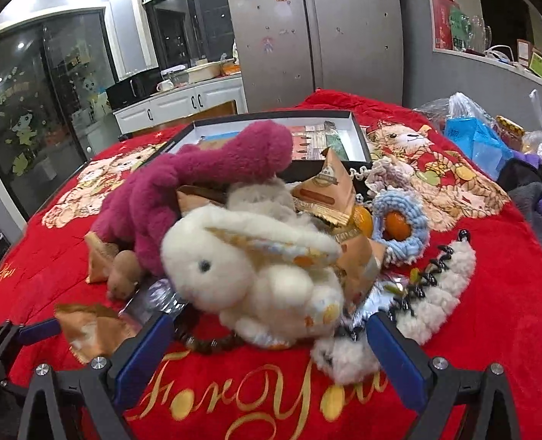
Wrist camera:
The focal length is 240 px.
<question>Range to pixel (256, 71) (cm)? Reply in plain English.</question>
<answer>The distance between the lens and pixel (256, 71) is 110.6cm.</answer>
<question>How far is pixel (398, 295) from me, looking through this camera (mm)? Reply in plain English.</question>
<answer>Looking through the camera, pixel (398, 295) is about 142mm away.</answer>
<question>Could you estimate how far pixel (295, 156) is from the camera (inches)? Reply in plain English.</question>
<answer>From the lens, pixel (295, 156) is about 12.3in away.</answer>
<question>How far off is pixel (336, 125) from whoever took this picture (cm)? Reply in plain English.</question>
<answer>The range from the camera to pixel (336, 125) is 38.0cm.</answer>
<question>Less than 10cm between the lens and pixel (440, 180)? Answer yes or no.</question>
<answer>No.</answer>
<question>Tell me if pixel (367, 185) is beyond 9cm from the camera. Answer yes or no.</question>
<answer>Yes.</answer>
